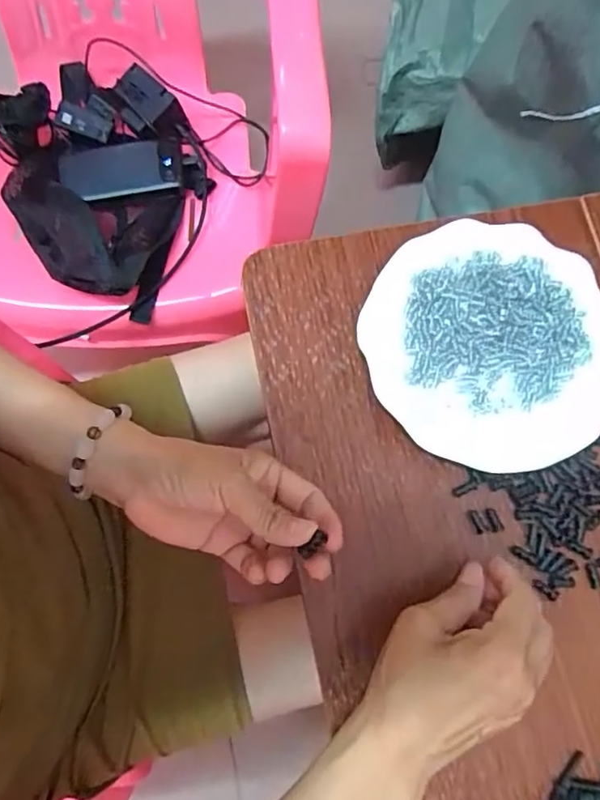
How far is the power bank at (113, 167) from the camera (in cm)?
69.5
